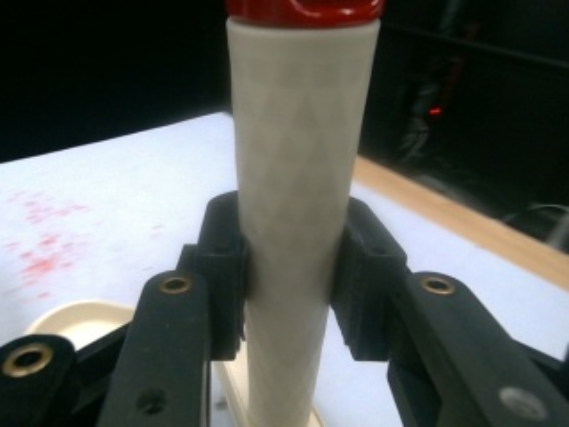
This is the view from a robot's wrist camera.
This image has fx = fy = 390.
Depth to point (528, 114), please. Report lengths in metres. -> approx. 1.537m
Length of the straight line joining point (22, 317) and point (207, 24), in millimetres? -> approx. 1085mm
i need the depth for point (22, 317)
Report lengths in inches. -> approx. 9.6in
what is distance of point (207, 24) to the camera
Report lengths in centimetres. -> approx. 112.4cm
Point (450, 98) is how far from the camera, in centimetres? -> approx. 183.7cm
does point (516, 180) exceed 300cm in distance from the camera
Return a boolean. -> false
